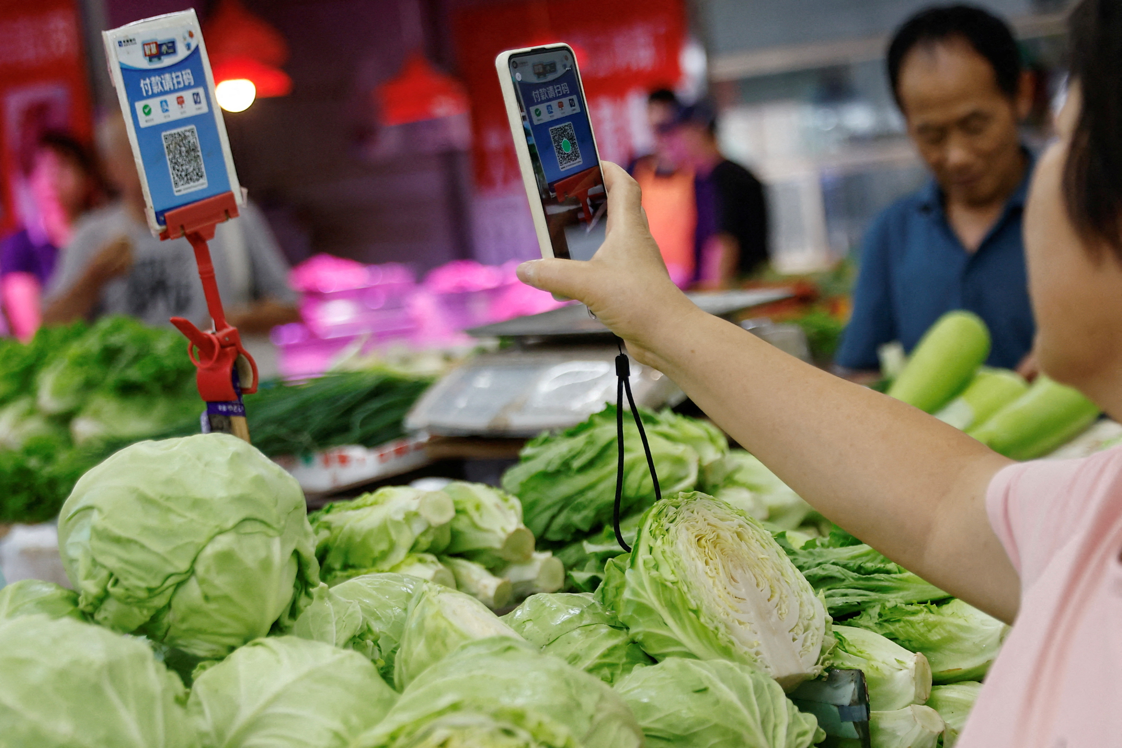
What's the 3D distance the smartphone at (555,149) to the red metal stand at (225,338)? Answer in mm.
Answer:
around 313 mm
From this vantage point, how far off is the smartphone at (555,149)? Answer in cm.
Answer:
around 91.8 cm
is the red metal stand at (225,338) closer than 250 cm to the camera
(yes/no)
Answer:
yes
